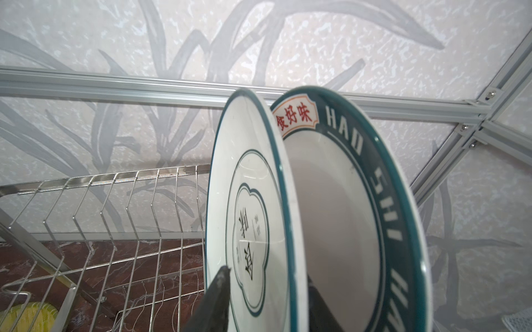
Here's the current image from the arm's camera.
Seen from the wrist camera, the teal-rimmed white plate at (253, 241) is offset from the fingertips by 2 millimeters left.
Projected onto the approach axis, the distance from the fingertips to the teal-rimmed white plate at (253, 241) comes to 35 millimeters.
